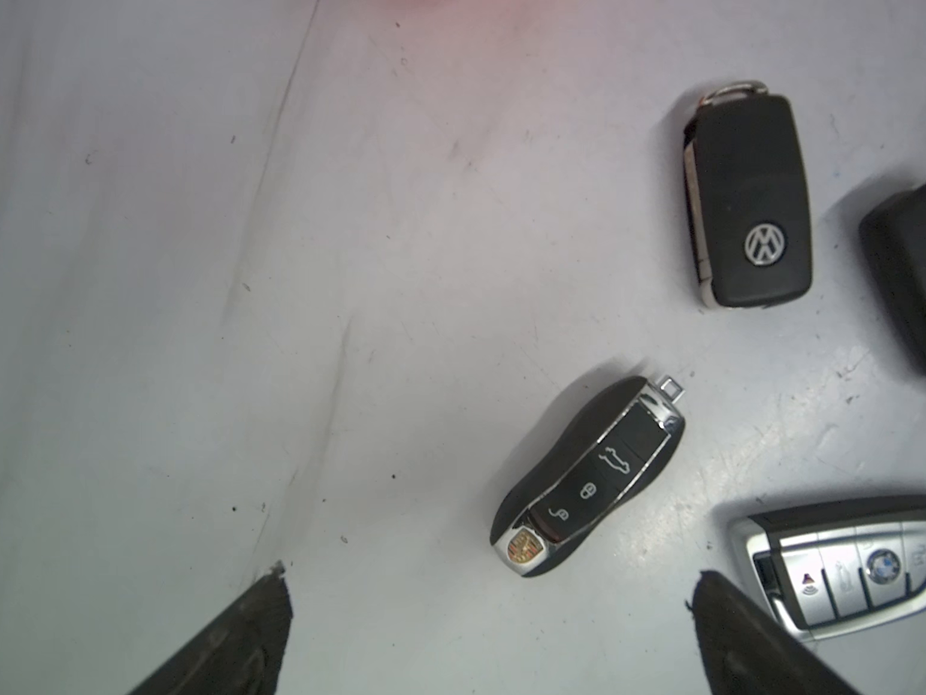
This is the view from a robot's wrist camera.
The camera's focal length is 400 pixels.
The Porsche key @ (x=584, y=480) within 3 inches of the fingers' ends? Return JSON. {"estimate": true}
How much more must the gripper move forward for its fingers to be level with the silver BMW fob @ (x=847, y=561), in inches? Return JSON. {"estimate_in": 1.1}
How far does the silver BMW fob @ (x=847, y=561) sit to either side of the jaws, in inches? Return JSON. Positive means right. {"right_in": 4.8}
